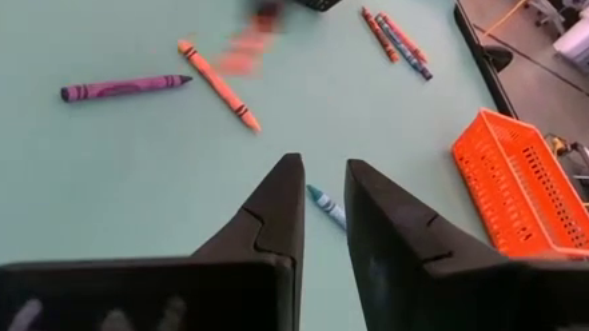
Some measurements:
To separate the blue crayon seen at (321, 199) from the purple crayon seen at (111, 88) by inserting the gripper between them, on which side of the blue crayon seen at (321, 199) does it enter in the image, left or right?
Answer:
left
If you pan a magnifier upward starting at the photo's bottom edge, which of the blue crayon seen at (321, 199) or the purple crayon seen at (111, 88) does it pass over first?
Answer:
the blue crayon
Approaching the blue crayon seen at (321, 199) to sweep it over to the purple crayon seen at (111, 88): come at it from the right or left, in camera terms?
Answer:
right
